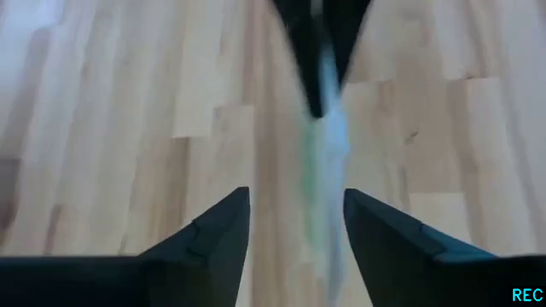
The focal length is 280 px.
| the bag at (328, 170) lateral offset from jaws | Right by 3.9 centimetres |
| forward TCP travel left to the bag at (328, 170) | 13.6 centimetres |
